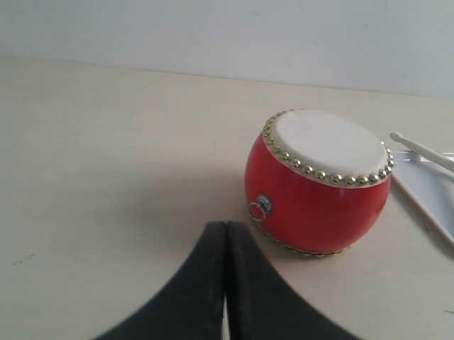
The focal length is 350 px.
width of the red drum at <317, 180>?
13.0 cm
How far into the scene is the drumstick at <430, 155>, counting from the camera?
51.2 cm
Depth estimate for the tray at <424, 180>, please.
48.5 cm
